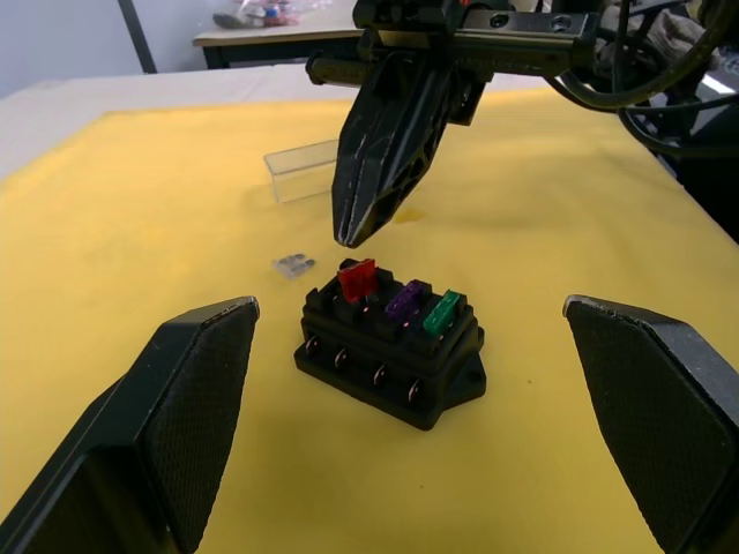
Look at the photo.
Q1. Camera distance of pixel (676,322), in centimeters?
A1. ~7.6cm

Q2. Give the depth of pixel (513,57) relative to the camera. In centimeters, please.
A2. ~15.6cm

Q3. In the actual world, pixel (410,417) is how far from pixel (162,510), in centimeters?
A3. ~11.5cm

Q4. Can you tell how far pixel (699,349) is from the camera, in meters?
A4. ~0.070m

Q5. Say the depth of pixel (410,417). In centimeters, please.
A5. ~16.7cm

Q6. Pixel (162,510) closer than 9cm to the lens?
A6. Yes

